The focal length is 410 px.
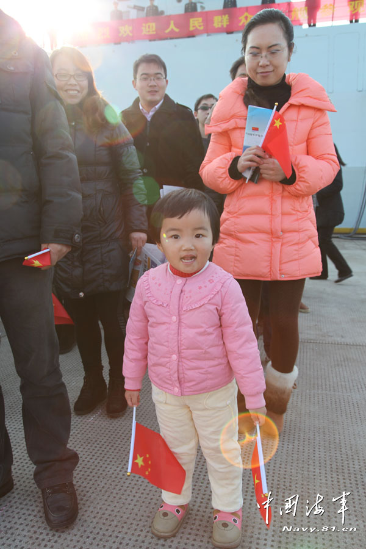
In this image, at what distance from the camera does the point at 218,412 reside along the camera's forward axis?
51.2 inches

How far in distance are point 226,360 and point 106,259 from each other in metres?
0.99

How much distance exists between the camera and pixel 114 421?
210 cm

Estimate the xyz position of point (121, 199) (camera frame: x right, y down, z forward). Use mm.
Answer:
(-321, -395, 2148)

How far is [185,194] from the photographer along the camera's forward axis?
1.24 metres

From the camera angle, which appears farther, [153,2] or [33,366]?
[153,2]

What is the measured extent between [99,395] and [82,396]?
0.09m

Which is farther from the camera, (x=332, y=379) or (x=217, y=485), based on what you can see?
(x=332, y=379)

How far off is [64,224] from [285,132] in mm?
867

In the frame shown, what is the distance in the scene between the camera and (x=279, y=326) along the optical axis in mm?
1798

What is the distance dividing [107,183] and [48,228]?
29.2 inches

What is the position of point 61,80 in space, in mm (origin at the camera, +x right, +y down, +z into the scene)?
(-569, -910, 1927)

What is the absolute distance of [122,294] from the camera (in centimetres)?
227

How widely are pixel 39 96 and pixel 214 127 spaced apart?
2.41 ft

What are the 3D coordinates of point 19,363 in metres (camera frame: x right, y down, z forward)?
(-0.58, 0.32, 1.46)

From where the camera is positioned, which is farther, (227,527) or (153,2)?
(153,2)

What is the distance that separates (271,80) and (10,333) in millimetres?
1391

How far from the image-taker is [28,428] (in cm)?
151

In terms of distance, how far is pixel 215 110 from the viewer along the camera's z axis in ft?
5.82

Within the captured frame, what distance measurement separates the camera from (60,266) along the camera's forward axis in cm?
206

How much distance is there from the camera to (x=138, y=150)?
104 inches

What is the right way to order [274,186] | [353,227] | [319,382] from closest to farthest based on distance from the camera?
[274,186]
[319,382]
[353,227]

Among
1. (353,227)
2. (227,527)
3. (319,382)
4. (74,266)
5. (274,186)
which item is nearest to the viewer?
(227,527)
